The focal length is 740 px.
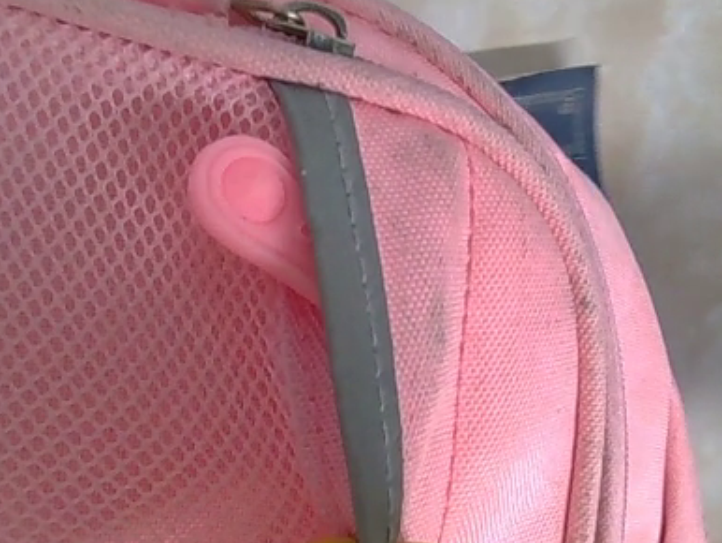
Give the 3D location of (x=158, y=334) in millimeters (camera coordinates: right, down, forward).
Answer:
(-27, 9, 99)

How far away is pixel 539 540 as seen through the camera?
0.119 metres

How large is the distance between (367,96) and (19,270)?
0.051 m

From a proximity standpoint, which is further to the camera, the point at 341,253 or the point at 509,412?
the point at 509,412

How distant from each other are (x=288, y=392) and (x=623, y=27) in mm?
346

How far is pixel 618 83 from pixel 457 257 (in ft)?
1.004

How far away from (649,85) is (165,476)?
1.175 ft

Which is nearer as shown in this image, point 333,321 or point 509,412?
point 333,321

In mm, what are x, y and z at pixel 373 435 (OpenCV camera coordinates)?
(1, 19, 85)

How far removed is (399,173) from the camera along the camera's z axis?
0.103 m

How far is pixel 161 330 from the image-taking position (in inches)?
3.90

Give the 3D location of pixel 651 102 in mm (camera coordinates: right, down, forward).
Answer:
(152, -88, 385)

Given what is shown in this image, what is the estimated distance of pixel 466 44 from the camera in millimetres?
340

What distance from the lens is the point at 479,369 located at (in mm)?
111

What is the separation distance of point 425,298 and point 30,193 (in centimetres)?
5.4

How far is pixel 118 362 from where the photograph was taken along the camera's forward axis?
3.87 inches

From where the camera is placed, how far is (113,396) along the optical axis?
0.098 metres

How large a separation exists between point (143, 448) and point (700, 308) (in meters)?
0.359

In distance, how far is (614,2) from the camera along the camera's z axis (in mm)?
379

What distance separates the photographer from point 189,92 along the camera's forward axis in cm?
9.8
